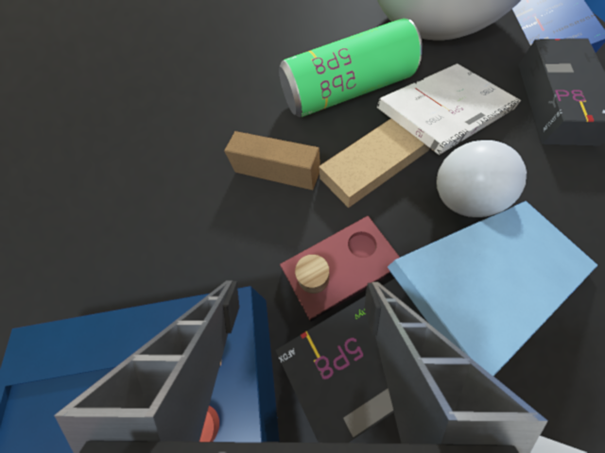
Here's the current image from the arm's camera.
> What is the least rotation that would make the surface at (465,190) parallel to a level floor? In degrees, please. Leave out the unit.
63
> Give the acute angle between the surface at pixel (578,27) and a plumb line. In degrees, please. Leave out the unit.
63
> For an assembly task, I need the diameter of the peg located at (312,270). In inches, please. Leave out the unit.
0.9
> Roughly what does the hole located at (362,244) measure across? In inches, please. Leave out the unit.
0.9
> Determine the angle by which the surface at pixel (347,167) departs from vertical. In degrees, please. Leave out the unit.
90
